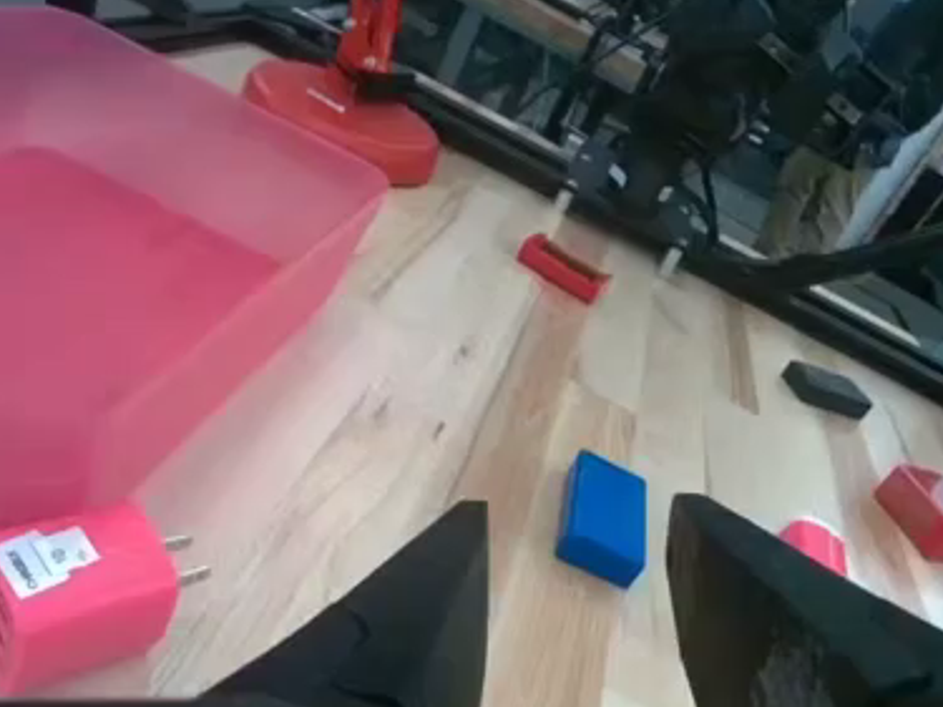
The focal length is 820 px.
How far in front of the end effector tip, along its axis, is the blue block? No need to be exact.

23 cm

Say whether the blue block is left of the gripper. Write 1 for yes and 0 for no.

0

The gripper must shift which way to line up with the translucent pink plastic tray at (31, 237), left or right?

left

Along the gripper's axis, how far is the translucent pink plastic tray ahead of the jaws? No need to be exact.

26 cm

